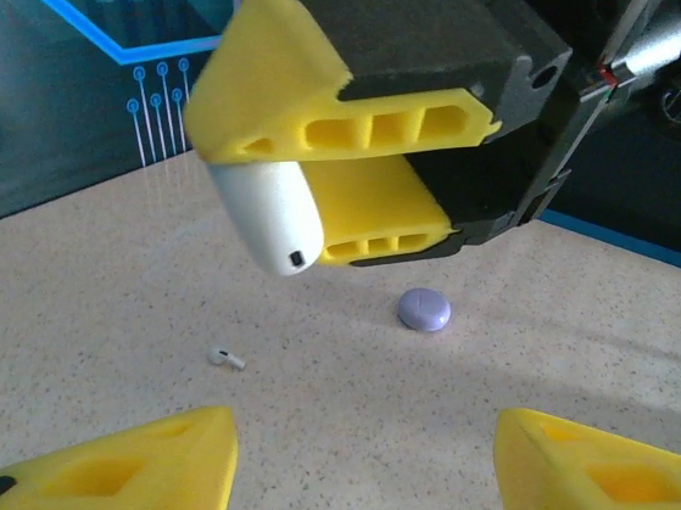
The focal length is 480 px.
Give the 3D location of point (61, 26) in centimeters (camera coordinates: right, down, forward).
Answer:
(-31.1, -25.6, 53.8)

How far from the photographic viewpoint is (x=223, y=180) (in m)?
0.107

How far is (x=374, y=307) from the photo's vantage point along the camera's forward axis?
46.6cm

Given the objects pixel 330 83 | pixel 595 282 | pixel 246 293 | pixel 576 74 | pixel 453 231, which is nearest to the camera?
pixel 330 83

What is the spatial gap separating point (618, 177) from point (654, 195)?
1.97 inches

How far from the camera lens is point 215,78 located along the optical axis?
0.101 m

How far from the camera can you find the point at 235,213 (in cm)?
11.1

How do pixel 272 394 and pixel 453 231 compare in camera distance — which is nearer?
pixel 453 231

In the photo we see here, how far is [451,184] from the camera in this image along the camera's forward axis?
0.155 meters

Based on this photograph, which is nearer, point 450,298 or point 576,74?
point 576,74

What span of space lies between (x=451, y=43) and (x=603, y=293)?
0.505m

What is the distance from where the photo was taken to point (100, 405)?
0.354m

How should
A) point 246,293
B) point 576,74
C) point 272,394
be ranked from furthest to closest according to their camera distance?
point 246,293, point 272,394, point 576,74

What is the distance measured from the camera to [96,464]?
0.070 m

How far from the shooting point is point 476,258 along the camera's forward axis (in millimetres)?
547

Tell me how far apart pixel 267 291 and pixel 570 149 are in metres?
0.380

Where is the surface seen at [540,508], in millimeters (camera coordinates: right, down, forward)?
(30, 39, 70)

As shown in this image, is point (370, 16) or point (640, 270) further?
point (640, 270)

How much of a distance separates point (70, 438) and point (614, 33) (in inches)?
14.97

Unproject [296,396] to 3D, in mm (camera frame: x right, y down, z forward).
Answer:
(-34, 111, 373)

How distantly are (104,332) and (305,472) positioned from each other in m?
0.219

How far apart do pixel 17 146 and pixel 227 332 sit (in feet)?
1.135

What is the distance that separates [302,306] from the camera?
1.513ft
